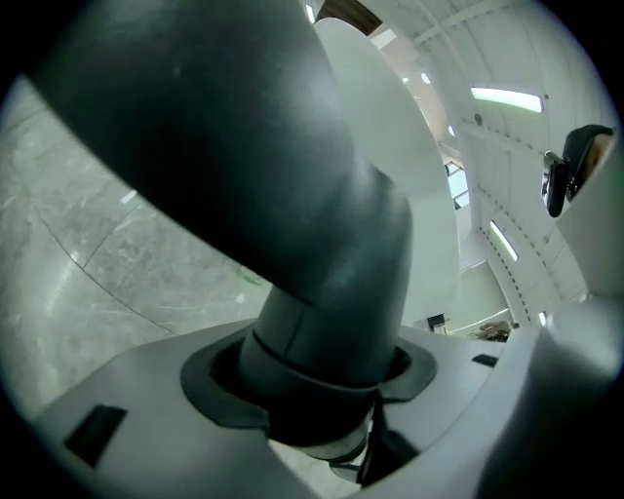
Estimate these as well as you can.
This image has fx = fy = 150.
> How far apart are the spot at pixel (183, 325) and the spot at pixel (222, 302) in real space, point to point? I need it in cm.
Just about 12.0 centimeters.
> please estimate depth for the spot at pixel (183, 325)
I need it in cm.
26.6 centimeters.
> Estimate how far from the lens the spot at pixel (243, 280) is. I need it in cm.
The depth is 44.1 centimeters.
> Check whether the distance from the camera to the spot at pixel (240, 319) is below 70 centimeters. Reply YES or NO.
YES
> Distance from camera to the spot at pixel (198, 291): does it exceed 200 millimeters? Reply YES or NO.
YES
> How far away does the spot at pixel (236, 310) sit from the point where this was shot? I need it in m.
0.383 meters or so.
